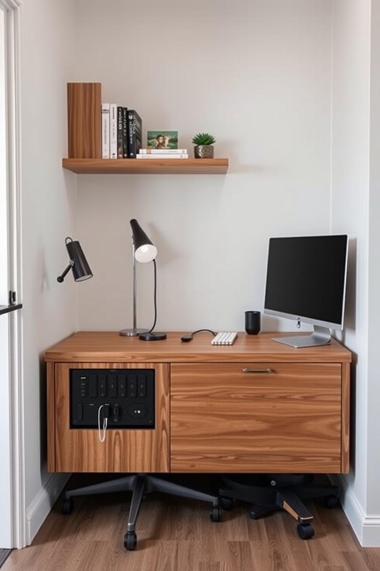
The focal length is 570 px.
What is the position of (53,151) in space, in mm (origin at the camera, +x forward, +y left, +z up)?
(2553, 607, 597)

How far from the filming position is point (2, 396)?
6.97ft

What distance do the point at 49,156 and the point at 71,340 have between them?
85 cm

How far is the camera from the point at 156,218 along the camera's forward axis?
2.94 meters

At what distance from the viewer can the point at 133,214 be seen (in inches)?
116

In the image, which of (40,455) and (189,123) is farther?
(189,123)

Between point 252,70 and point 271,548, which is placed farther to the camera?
point 252,70

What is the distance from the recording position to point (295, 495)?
2.43 metres

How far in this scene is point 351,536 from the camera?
230 cm

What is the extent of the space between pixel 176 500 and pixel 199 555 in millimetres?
487

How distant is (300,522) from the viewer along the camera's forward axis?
2262 millimetres

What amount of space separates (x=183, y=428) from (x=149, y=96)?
1647mm

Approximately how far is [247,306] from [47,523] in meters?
1.37

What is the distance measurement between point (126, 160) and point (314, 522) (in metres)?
1.79

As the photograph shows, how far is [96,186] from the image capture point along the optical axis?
9.66ft

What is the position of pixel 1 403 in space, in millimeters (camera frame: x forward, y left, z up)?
(2125, 698, -437)

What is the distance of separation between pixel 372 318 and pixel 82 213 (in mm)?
1540

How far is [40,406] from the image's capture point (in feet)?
8.00

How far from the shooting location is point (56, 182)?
8.54 feet

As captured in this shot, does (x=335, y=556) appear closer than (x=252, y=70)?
Yes

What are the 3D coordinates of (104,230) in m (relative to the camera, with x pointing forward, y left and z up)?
(2.95, 0.44, 0.28)
